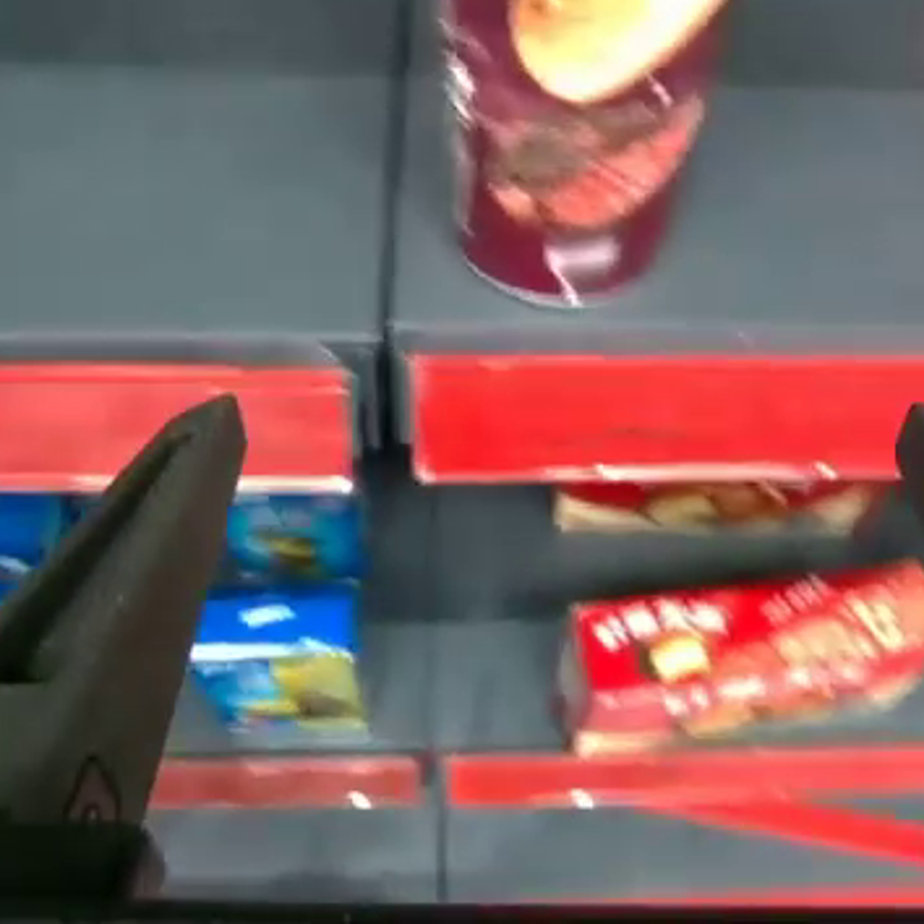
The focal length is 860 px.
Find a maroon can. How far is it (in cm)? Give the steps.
Location: (572, 129)
Endpoints: (455, 146), (690, 146)
Size in the image = 690 - 455 = 235 px
Actual size ≈ 6.0 cm
Depth = focal length * actual size / size in the image = 860 * 6.0 / 235 = 22.0 cm
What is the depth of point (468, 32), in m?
0.193
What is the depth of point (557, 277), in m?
0.237
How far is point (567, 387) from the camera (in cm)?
24.2
